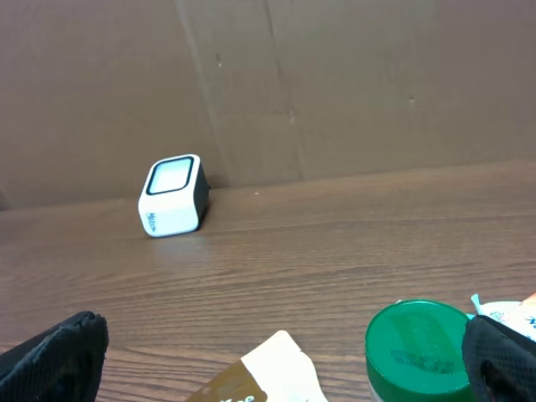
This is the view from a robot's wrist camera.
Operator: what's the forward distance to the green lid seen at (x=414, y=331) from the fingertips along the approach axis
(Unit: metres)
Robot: 0.086
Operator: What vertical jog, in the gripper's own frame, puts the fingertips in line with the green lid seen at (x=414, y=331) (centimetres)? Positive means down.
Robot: 8.3
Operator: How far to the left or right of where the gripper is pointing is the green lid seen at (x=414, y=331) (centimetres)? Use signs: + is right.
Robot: 7.0
